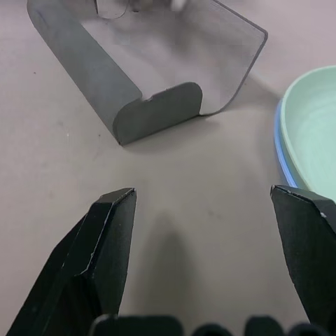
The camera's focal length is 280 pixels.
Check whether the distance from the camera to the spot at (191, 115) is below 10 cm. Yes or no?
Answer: no
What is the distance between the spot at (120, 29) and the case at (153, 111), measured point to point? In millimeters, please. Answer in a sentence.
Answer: The actual distance between the spot at (120, 29) and the case at (153, 111) is close to 122 mm.
